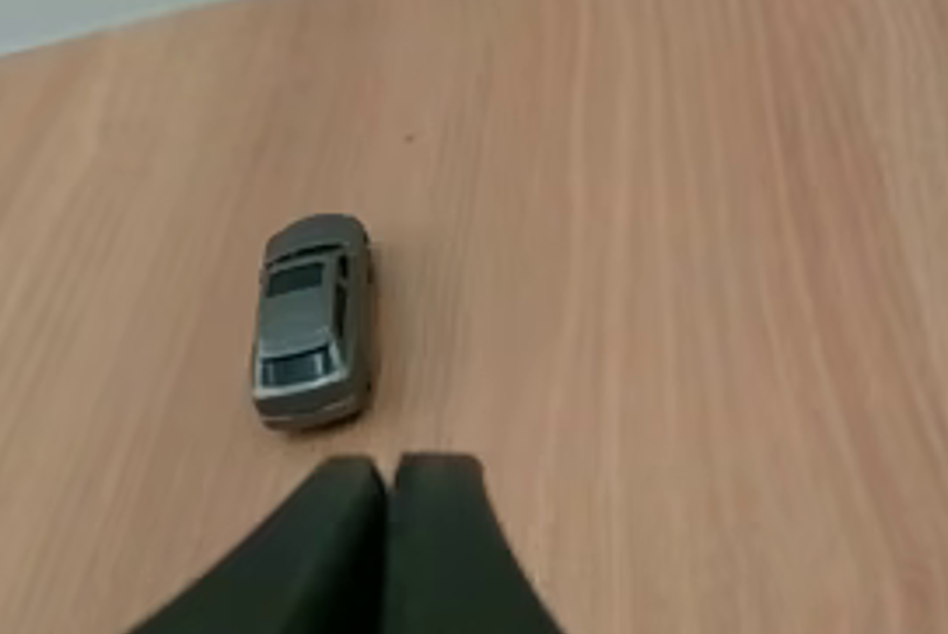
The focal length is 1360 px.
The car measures 27mm across.
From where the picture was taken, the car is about 327mm away.
